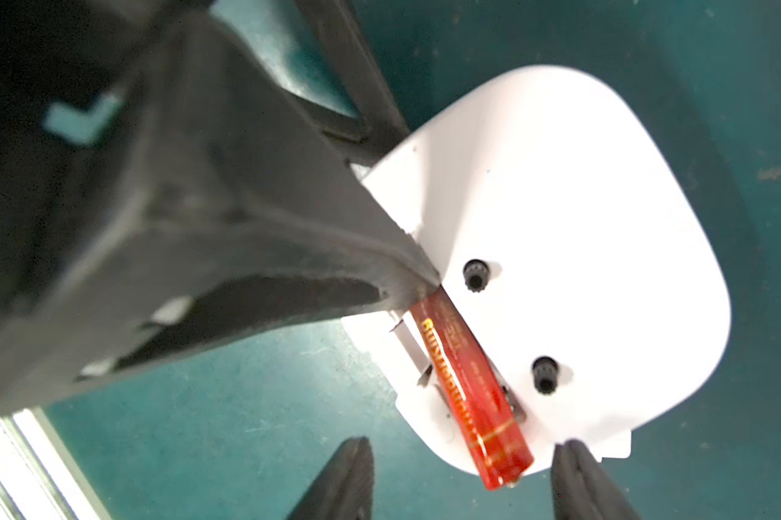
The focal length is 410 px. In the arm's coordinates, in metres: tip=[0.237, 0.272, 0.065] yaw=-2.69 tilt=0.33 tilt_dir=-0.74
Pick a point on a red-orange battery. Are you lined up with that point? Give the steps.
Red-orange battery: at (469, 387)
Spot straight below the gripper: (472, 435)
Gap right in the picture ≈ -0.001 m
Gap up in the picture ≈ 0.011 m
Picture right, in the arm's axes = (cos(yaw), sin(yaw)) = (cos(-2.69), sin(-2.69)) = (-0.900, -0.436)
Picture up, in the arm's axes = (-sin(yaw), cos(yaw)) = (0.436, -0.900)
Move = gap right × picture right + gap up × picture up = -0.001 × (-0.900, -0.436) + 0.011 × (0.436, -0.900) = (0.006, -0.009) m
New position = tip + move = (0.237, 0.272) + (0.006, -0.009) = (0.243, 0.263) m
Distance to move = √(0.006² + (-0.009)²) = 0.011 m
Lined up (within 0.02 m)? 0.011 < 0.02, so yes
